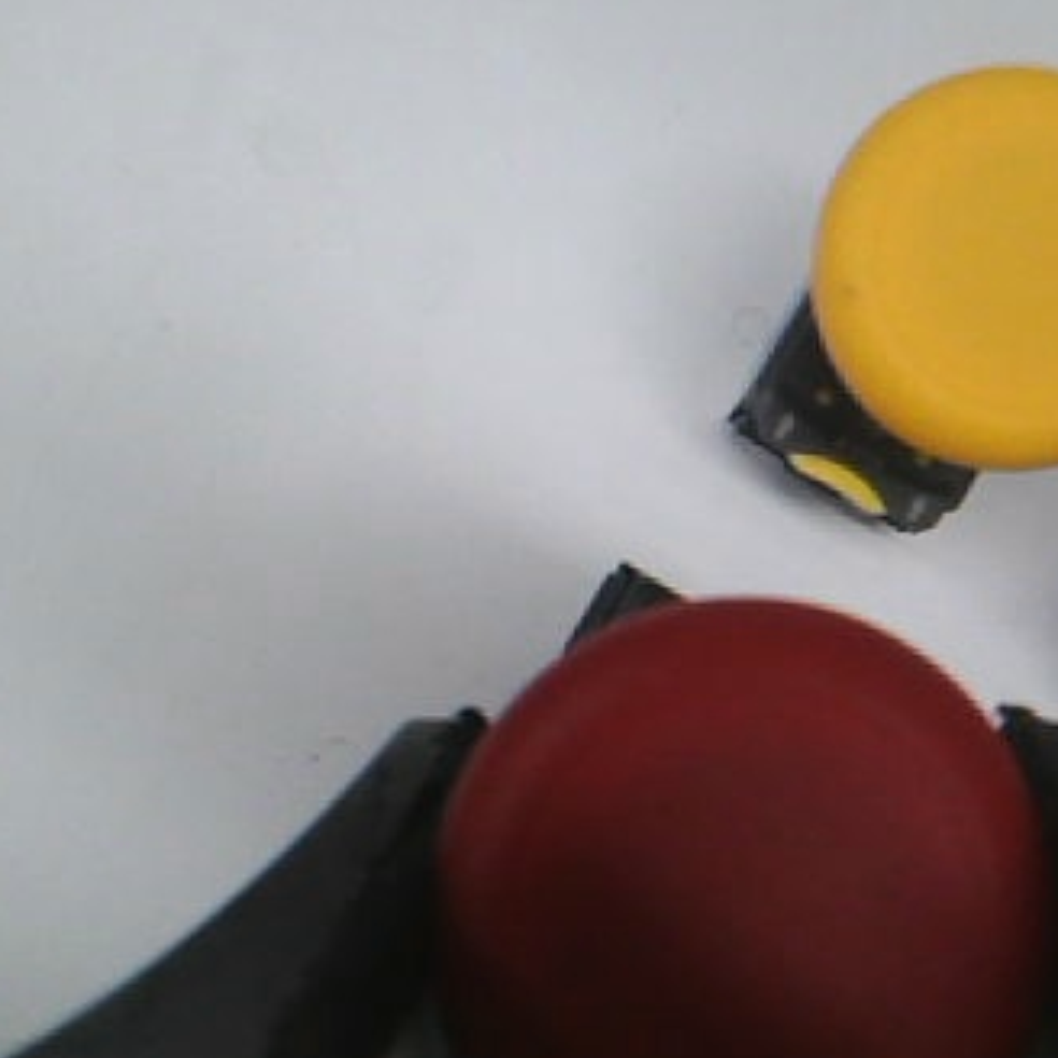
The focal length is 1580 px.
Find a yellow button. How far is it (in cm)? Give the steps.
Position in the image: (1014, 233)
Edges: (1012, 69), (1012, 466)
Apparent span = 466 - 69 = 397 px
Actual span ≈ 3.8 cm
Depth = focal length × actual span / apparent span = 1580 × 3.8 / 397 = 15.1 cm
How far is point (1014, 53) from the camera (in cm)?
23.0
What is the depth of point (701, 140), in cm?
22.4
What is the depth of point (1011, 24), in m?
0.230
